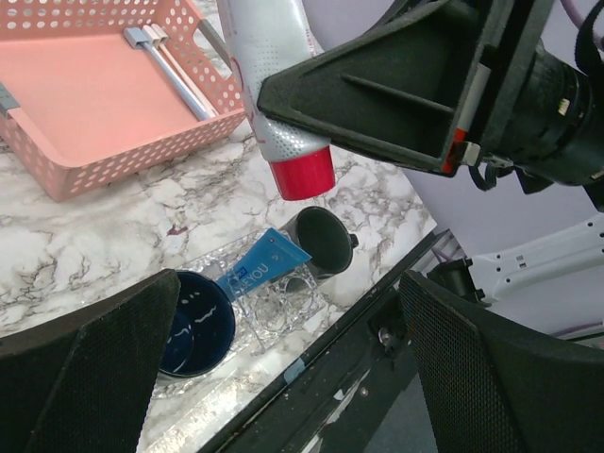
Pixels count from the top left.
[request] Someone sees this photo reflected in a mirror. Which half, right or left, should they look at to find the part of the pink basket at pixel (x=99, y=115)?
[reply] right
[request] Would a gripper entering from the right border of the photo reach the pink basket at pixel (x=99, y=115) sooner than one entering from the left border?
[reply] no
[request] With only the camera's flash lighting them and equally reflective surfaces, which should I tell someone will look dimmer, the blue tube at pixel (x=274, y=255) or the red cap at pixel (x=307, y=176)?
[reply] the blue tube
